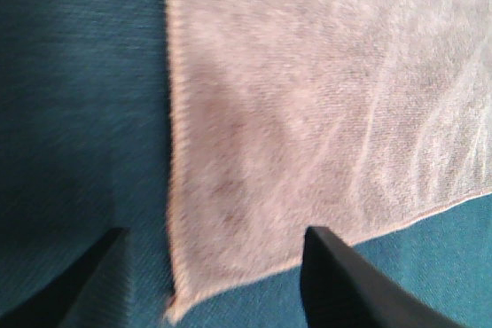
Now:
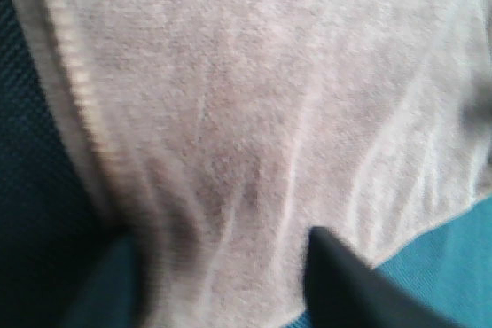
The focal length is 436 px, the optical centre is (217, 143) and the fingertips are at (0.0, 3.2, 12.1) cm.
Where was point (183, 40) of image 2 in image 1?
[306, 5]
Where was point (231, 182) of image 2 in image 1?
[329, 115]
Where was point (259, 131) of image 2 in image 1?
[351, 80]
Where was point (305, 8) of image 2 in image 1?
out of view
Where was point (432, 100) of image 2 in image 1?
[484, 83]
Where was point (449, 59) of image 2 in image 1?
out of view
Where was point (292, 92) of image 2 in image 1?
[376, 54]
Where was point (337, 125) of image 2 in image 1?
[406, 90]
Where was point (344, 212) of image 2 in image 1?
[409, 162]
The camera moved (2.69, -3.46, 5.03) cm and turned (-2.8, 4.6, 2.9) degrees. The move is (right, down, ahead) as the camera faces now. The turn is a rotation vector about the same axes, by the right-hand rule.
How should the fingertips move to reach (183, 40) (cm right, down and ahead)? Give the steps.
Same point in image 1: (306, 5)
Lens distortion: small
With the camera's turn undone = (306, 5) rotated by (2.8, -4.6, -2.9) degrees = (264, -20)
Disparity in x = 264 - 183 = 81 px
Pixels from centre = 264 - 217 = 47 px
Depth = (focal length * move right - pixels from centre * move ahead) / disparity = (436 * 2.69 - 47 * 5.03) / 81 = (1172.84 - 236.41) / 81 = 936.43 / 81 = 11.6 cm
Right of the camera = (x - centre x) * depth / focal length = (183 - 217) * 11.6 / 436 = -0.9 cm
Down from the camera = (y - centre y) * depth / focal length = (40 - 143) * 11.6 / 436 = -2.7 cm
From the fingertips = (right, down, depth) - fingertips = (-0.9, -2.7, 11.6) - (0.0, 3.2, 12.1) = (-0.9, -5.9, -0.5) cm
If I closed now, would that point be between the fingertips? no
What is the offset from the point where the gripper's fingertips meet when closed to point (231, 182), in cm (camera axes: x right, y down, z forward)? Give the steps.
Same point in image 1: (329, 115)
Lens distortion: small
With the camera's turn undone = (329, 115) rotated by (2.8, -4.6, -2.9) degrees = (291, 89)
Disparity in y = 89 - 182 = -93 px
Pixels from centre = 89 - 143 = -54 px
Depth = (focal length * move down - pixels from centre * move ahead) / disparity = (436 * (-3.46) - (-54) * 5.03) / (-93) = (-1508.56 - (-271.62)) / (-93) = -1236.94 / (-93) = 13.3 cm
Right of the camera = (x - centre x) * depth / focal length = (231 - 217) * 13.3 / 436 = 0.4 cm
Down from the camera = (y - centre y) * depth / focal length = (182 - 143) * 13.3 / 436 = 1.2 cm
From the fingertips = (right, down, depth) - fingertips = (0.4, 1.2, 13.3) - (0.0, 3.2, 12.1) = (0.4, -2.0, 1.2) cm
If I closed now, would that point be between the fingertips? no
